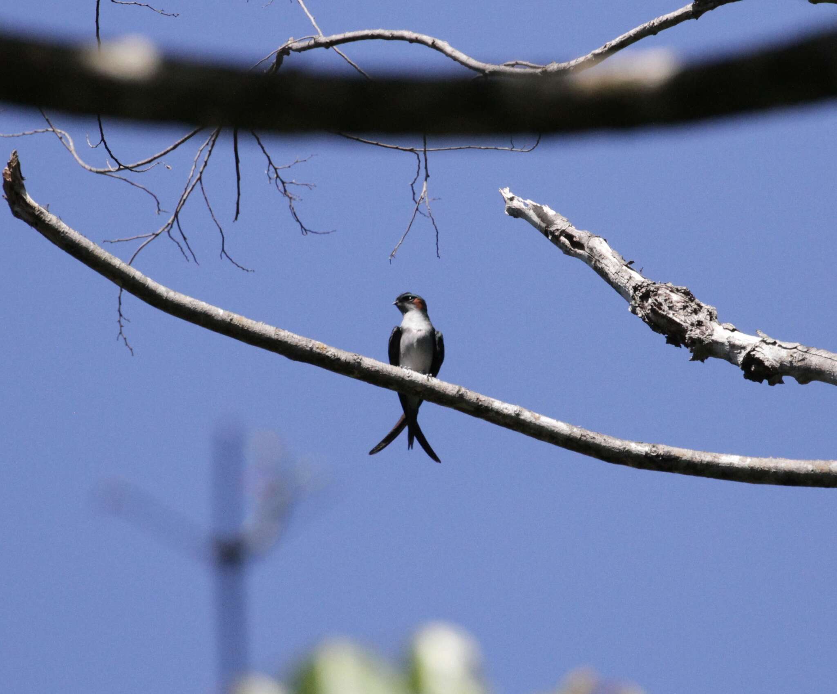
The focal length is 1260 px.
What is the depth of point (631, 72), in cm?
61.8
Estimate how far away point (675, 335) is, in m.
0.963
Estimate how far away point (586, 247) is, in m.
1.016
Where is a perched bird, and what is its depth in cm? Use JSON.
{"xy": [412, 357], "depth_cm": 140.8}
